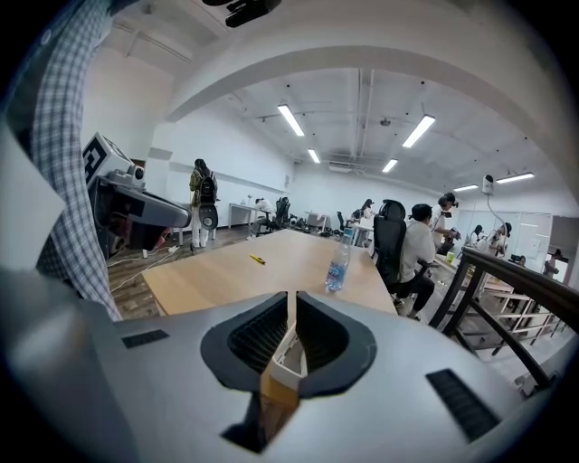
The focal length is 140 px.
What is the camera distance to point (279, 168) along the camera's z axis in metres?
5.09

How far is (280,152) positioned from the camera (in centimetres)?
485.4

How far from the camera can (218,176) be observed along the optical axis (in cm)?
298.7

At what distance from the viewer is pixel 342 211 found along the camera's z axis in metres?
5.48

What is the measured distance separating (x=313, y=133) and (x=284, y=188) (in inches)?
101.82

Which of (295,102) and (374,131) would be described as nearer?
(295,102)

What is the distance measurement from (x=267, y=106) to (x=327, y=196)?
4.03 m

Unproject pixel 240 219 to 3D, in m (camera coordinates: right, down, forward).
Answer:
(-1.592, -0.289, 4.183)

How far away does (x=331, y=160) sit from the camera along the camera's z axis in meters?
5.22

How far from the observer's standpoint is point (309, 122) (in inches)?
129.96

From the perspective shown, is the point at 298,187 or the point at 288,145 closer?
the point at 288,145

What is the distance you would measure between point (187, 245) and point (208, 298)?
8.120 feet

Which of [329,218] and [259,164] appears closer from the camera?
[259,164]

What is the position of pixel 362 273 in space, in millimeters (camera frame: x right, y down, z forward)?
(372, 234, 639)

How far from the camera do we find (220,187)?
3138 millimetres

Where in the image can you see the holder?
[290,356]

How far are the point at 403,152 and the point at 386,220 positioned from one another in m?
4.71

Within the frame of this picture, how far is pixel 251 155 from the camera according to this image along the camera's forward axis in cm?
370.2
